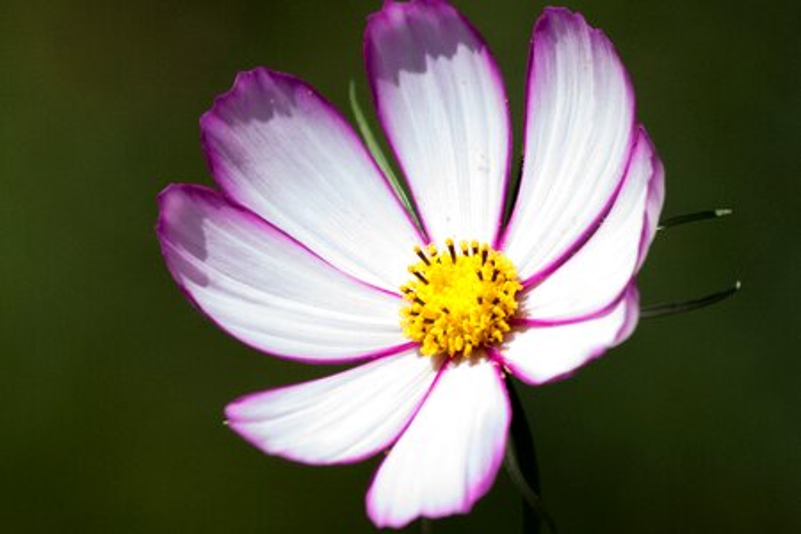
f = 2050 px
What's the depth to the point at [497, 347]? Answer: 9.5 in
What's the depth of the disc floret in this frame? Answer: 9.8 in
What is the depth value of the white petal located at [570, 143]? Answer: 9.5 in
